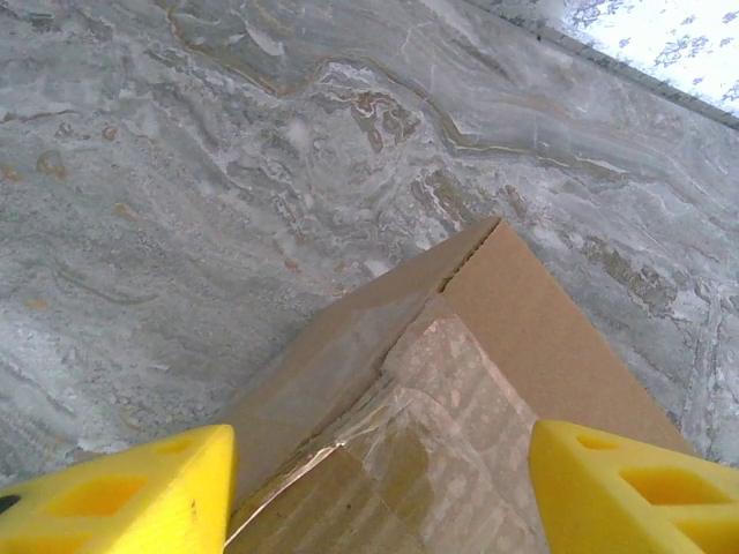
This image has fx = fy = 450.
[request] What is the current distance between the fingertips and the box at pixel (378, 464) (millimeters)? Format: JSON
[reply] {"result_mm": 16}
